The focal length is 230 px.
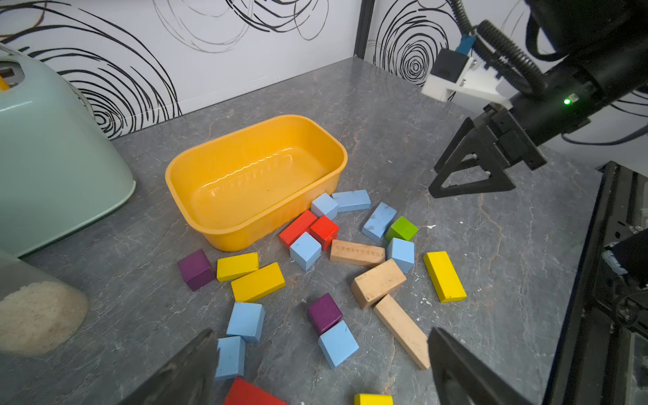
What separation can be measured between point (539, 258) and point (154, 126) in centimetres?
76.7

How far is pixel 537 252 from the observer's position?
35.0 cm

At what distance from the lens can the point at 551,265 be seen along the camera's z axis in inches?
13.32

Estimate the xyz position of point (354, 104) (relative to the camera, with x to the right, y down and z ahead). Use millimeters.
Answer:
(84, -240, 582)

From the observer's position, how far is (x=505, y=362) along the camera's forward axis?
0.843ft

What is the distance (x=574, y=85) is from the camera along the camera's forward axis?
20.4cm

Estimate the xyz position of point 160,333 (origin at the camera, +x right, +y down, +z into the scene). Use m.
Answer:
(-0.177, 0.134, 0.249)

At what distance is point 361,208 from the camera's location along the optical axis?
1.220 ft

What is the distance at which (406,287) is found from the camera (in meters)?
0.30

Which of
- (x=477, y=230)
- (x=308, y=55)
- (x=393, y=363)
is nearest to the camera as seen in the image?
(x=393, y=363)

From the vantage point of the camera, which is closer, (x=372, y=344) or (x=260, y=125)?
(x=372, y=344)

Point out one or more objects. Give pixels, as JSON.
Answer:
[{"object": "red block", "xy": [250, 394]}]

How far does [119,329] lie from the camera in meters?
0.25

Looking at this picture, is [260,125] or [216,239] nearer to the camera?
[216,239]

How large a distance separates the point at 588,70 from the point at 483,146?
0.312 ft

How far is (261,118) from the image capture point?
51.2cm

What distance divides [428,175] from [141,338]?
48.4 cm

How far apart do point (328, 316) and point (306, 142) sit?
0.967 ft
